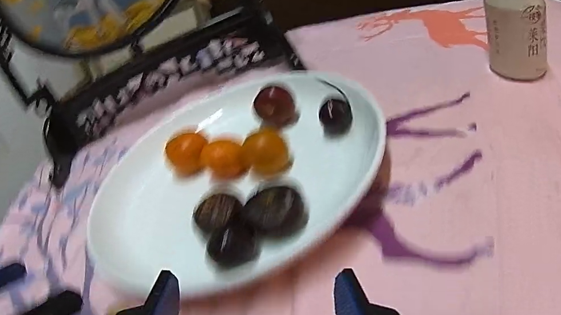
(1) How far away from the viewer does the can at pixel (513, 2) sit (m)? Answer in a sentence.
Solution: The distance from the camera to the can at pixel (513, 2) is 0.214 meters.
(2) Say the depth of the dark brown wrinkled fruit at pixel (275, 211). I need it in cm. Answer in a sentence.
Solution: The z-distance from the camera to the dark brown wrinkled fruit at pixel (275, 211) is 21.5 centimeters.
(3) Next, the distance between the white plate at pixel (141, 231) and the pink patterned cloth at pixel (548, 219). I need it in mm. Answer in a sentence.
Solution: The actual distance between the white plate at pixel (141, 231) and the pink patterned cloth at pixel (548, 219) is close to 305 millimeters.
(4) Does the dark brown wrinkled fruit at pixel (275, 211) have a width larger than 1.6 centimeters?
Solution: yes
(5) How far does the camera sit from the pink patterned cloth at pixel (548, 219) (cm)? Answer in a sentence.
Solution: Looking through the camera, the pink patterned cloth at pixel (548, 219) is about 15.9 centimeters away.
